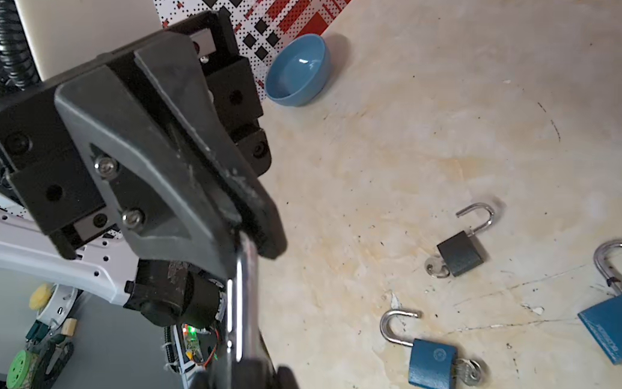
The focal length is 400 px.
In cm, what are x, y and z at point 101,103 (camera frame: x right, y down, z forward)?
(-6.3, -2.6, 11.1)

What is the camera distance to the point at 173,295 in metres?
0.466

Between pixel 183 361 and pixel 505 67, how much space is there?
52.6cm

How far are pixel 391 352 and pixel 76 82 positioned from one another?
380 millimetres

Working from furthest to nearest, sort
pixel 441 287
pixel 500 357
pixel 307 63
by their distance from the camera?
1. pixel 307 63
2. pixel 441 287
3. pixel 500 357

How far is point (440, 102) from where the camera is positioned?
507 millimetres

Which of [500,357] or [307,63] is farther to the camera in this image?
[307,63]

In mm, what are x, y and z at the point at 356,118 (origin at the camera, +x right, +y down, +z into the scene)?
(57, -99, 570)

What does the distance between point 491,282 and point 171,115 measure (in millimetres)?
353

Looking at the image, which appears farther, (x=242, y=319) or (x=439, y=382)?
(x=439, y=382)

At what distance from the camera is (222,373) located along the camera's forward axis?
86 millimetres

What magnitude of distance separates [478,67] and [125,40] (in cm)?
44.4

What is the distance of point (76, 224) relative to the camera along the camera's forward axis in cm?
14.9

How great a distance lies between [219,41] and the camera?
16.0 centimetres

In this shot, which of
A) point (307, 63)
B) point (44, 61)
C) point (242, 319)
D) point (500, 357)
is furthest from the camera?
point (307, 63)

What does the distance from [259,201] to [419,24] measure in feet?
1.800

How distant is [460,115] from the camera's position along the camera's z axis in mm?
484

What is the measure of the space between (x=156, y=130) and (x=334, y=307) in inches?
15.54

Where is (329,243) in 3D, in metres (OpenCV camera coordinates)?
(0.017, 0.055, 0.511)

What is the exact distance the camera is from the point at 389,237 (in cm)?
47.2

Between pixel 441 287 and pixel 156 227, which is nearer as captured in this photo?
pixel 156 227

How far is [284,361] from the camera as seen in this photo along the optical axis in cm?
47.8

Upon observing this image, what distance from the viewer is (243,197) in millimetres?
99
